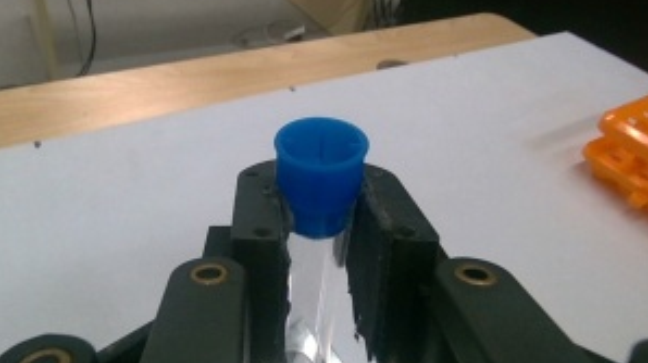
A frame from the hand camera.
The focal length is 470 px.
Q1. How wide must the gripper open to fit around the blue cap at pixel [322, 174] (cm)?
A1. ~1.7 cm

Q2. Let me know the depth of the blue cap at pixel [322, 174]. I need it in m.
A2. ~0.092 m

